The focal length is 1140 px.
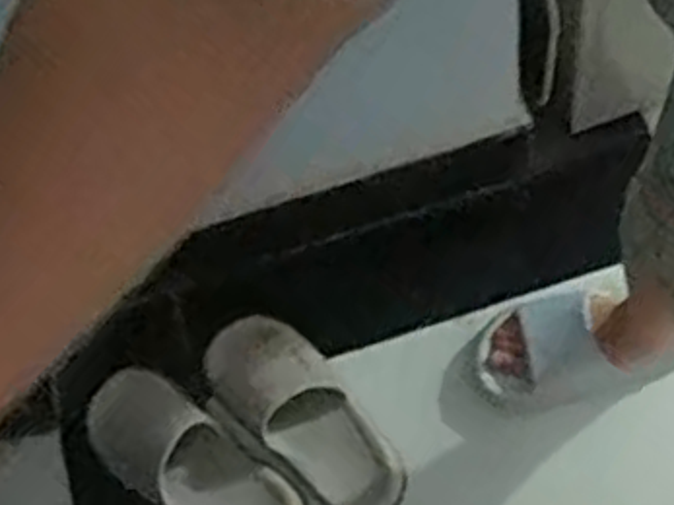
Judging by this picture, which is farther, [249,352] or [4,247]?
[249,352]

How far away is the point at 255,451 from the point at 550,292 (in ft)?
1.22

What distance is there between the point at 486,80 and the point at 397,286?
0.931ft

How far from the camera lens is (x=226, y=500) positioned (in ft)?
4.13

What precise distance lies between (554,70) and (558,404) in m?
0.38

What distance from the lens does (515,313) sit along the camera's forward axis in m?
1.28

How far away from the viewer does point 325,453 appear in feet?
4.18

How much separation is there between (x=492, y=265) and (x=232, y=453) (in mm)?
363

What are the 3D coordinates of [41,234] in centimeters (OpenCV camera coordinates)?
(-9.5, -0.6, 38.4)

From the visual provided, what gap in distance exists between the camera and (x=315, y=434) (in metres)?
1.28

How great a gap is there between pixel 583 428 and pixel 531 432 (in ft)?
0.19

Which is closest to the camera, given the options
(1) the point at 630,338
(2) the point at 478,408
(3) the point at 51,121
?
(3) the point at 51,121

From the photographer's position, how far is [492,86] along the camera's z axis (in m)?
1.17

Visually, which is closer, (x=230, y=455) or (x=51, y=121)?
(x=51, y=121)

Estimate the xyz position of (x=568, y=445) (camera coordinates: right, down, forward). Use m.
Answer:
(0.259, 0.218, 1.268)

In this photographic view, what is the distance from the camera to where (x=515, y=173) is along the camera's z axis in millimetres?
1321

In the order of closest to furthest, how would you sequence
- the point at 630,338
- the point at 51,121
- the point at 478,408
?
the point at 51,121 → the point at 630,338 → the point at 478,408

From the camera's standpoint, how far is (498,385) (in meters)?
1.25

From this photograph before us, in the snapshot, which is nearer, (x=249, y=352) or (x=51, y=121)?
(x=51, y=121)

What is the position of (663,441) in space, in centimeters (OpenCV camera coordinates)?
(36.4, 21.3, 125.1)

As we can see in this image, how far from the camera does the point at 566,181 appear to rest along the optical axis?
1.33 metres

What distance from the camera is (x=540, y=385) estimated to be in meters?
1.23

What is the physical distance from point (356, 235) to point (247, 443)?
0.26 metres
